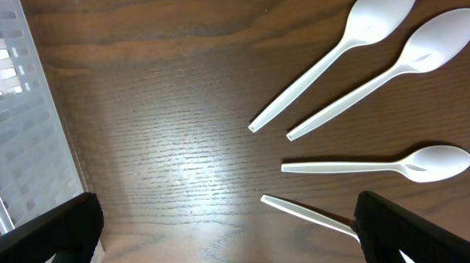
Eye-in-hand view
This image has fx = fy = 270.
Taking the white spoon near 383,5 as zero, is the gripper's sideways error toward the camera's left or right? left
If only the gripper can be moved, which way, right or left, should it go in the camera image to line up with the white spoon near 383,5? right
